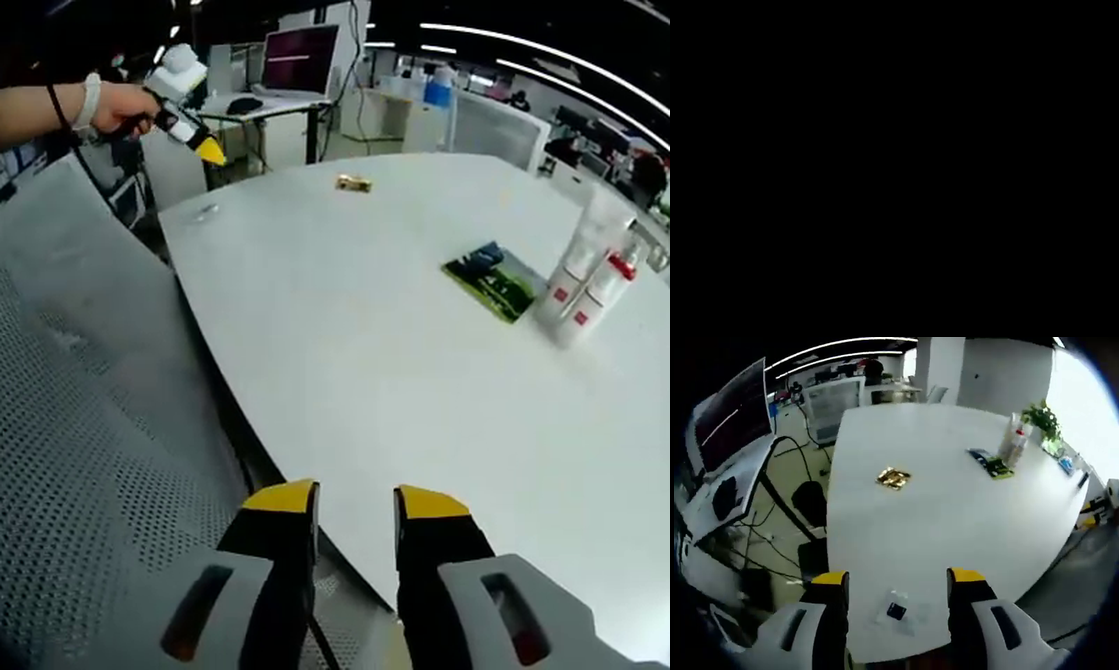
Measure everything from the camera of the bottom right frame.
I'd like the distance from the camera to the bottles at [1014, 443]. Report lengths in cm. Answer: Depth: 32.5 cm.
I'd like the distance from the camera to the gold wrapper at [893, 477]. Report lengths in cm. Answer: Depth: 33.1 cm.
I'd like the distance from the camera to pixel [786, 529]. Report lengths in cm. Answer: Depth: 107.0 cm.
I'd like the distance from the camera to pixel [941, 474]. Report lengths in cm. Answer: Depth: 33.9 cm.
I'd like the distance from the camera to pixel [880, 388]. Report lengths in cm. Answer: Depth: 194.0 cm.
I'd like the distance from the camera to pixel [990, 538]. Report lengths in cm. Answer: Depth: 22.8 cm.
